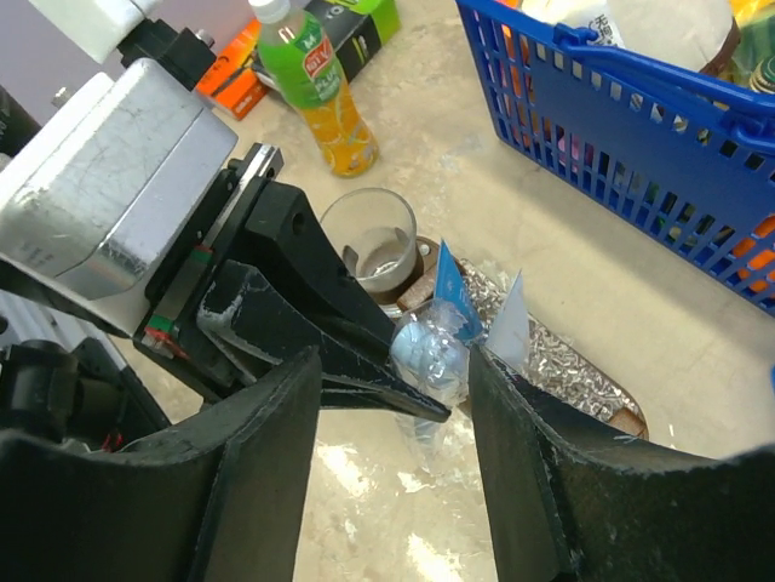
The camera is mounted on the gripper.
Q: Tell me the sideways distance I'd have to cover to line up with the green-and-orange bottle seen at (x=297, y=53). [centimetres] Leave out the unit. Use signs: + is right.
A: -8
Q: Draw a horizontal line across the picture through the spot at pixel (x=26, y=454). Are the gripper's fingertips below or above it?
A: above
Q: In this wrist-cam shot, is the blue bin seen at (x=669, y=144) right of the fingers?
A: yes
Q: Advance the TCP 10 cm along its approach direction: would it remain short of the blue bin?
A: yes
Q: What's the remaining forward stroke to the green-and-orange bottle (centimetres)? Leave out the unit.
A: 34
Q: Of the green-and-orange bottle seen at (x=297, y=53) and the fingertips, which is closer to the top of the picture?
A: the green-and-orange bottle seen at (x=297, y=53)
